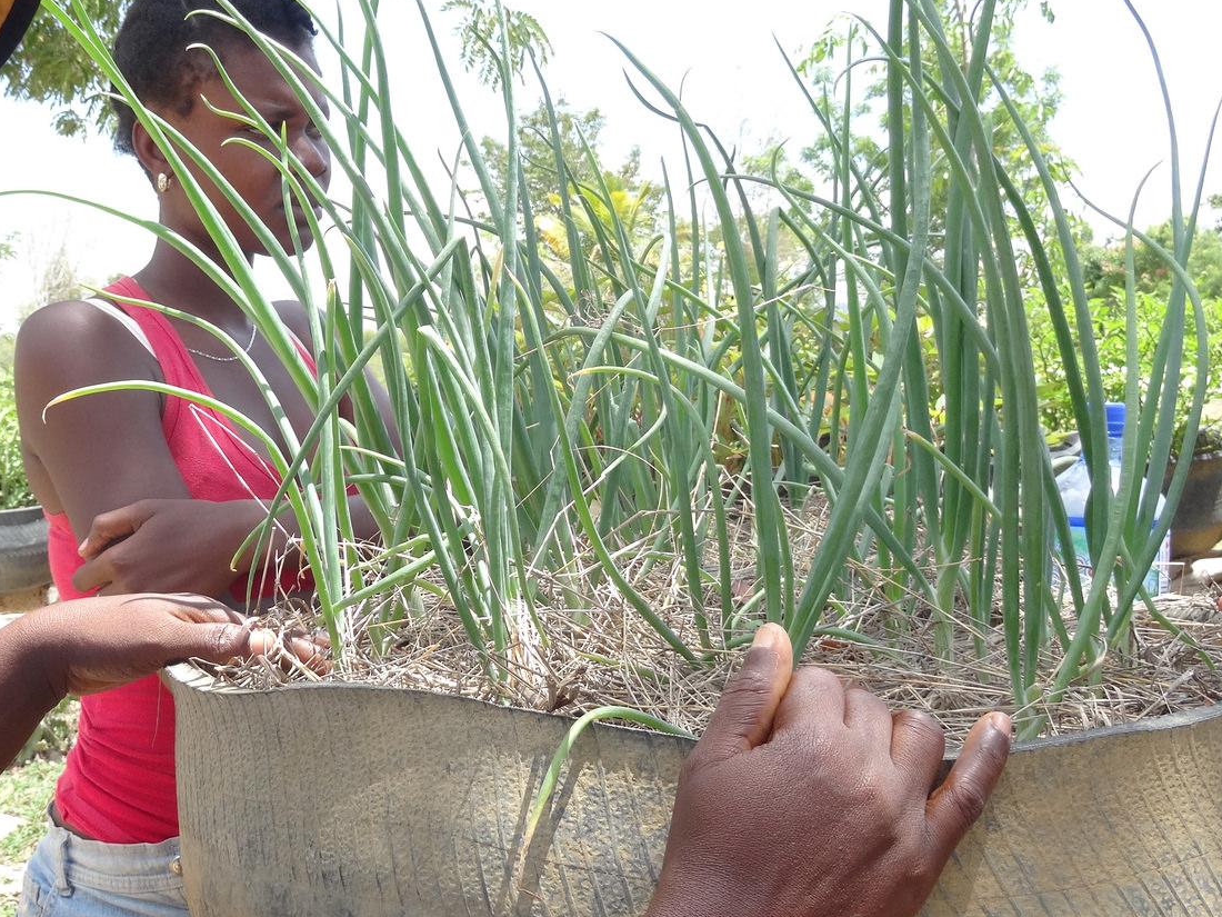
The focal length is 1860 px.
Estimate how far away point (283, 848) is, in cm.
94.5
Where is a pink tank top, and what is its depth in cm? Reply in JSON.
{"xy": [141, 713], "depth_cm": 161.3}
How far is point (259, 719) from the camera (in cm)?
96.1
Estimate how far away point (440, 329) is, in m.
1.11
